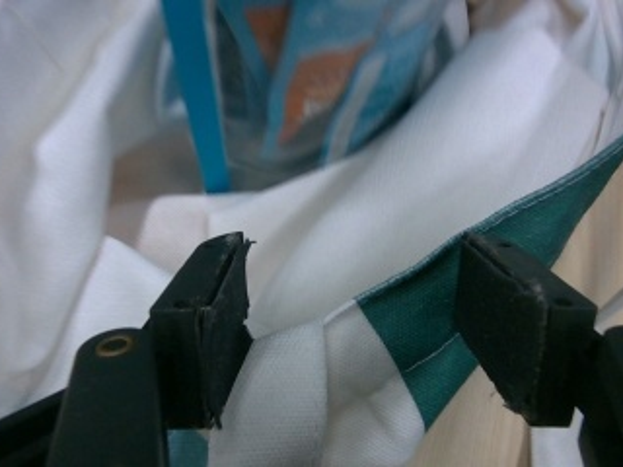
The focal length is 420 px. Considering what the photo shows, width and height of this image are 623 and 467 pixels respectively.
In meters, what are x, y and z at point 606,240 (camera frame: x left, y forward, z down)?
(-0.154, 0.215, 0.004)

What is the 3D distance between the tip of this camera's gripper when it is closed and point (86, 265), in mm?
122

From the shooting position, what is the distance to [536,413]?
70mm

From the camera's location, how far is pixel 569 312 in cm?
6.6

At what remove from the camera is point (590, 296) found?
0.658 ft

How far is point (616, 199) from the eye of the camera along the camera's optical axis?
0.23 metres

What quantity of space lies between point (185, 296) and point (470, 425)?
14.9 centimetres

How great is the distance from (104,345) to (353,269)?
0.302 ft

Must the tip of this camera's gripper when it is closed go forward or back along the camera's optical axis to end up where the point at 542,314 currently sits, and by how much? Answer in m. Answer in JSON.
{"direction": "back", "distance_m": 0.046}

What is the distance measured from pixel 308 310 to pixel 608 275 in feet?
0.54

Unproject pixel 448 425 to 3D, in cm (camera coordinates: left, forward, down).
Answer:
(-5.6, 17.1, 7.9)

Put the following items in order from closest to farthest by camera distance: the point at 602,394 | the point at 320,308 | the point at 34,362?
the point at 602,394
the point at 320,308
the point at 34,362

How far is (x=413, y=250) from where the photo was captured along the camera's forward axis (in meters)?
0.15

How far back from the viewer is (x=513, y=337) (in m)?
0.08

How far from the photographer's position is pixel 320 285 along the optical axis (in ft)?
0.47

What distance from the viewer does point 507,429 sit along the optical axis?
17.3cm

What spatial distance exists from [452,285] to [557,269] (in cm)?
13.6

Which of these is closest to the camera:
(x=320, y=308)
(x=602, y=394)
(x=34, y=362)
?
(x=602, y=394)

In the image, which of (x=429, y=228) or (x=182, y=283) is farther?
(x=429, y=228)

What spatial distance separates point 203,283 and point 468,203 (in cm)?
12.0

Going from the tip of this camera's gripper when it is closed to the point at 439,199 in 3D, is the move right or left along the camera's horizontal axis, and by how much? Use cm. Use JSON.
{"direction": "right", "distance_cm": 3.7}

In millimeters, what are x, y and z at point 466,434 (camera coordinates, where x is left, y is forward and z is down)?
(-63, 170, 83)

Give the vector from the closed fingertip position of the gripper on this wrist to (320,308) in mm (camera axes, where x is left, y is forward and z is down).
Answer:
(9, 26, 17)

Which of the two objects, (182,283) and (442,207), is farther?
(442,207)

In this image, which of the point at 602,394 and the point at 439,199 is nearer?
the point at 602,394

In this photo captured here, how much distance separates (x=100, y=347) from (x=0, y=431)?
0.75 inches

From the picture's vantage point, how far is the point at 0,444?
0.07m
